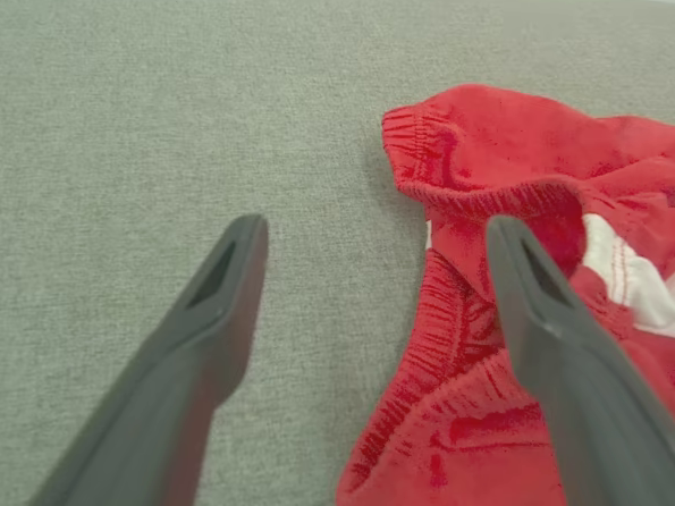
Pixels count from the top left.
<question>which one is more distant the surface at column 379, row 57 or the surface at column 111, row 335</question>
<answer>surface at column 379, row 57</answer>
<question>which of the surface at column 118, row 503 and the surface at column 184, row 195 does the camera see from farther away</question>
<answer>surface at column 184, row 195</answer>
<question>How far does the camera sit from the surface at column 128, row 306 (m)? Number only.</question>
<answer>0.186</answer>
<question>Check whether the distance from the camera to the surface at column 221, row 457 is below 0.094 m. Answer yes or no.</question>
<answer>no</answer>
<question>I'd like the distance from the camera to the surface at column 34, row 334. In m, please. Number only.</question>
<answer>0.177</answer>
